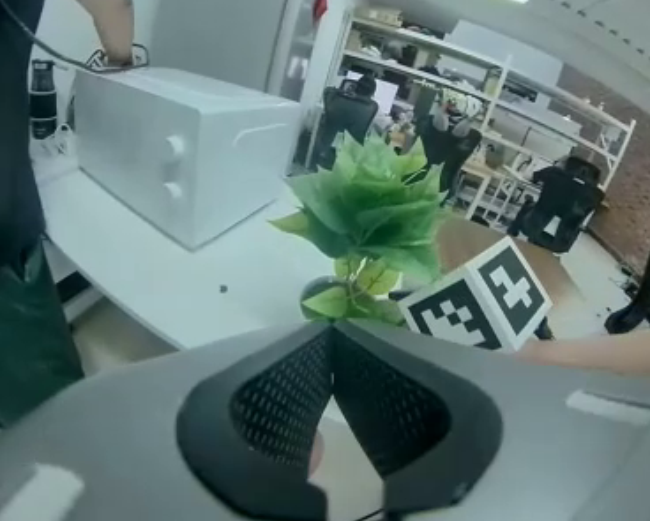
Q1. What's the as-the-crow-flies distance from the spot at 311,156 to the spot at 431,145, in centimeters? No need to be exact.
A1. 151 cm

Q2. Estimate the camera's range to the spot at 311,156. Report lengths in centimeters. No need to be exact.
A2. 286 cm

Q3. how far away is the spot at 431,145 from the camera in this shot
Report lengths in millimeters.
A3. 1753 mm

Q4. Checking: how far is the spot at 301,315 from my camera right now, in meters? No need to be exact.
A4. 0.41 m

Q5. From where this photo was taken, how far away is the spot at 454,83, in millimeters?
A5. 2411 mm

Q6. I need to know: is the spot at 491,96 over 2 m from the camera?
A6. yes

